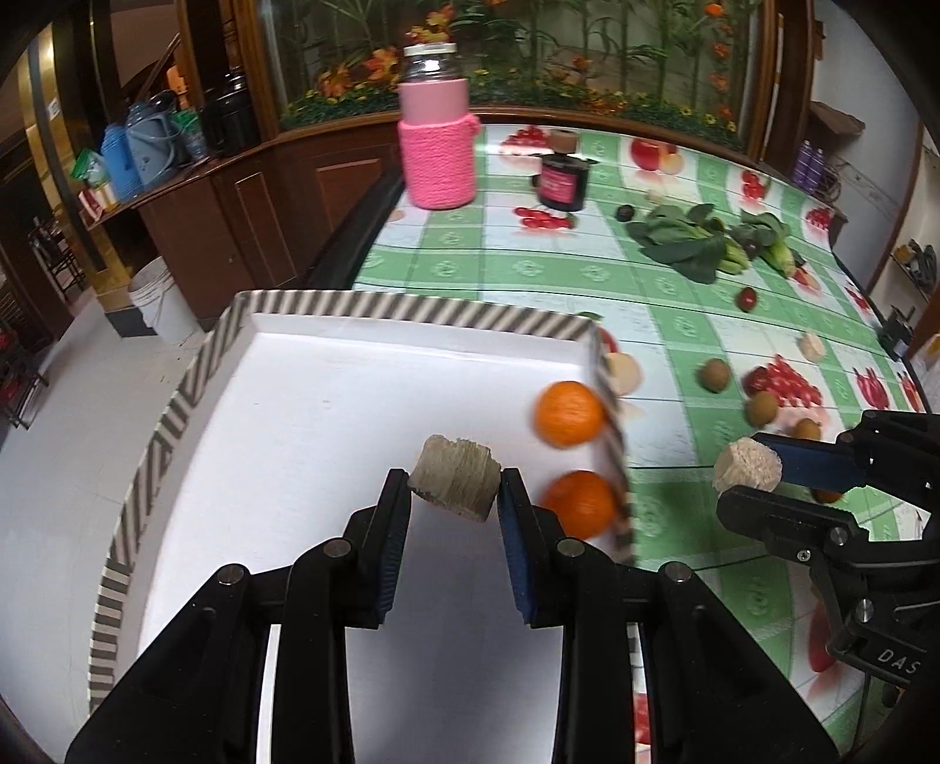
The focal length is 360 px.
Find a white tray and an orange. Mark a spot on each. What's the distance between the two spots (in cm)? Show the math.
White tray: pixel (292, 415), depth ≈ 18.7 cm
Orange: pixel (569, 412), depth ≈ 16.4 cm
Gap in the image plane ≈ 14.4 cm
Depth gap = 18.7 − 16.4 = 2.3 cm
Straight-line distance = √(gap in the image plane² + depth gap²) = √(14.4² + 2.3²) = 14.6 cm
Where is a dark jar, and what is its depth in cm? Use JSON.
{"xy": [563, 178], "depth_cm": 32.5}
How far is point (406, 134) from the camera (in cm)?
29.3
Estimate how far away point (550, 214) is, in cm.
34.8
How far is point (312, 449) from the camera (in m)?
0.176
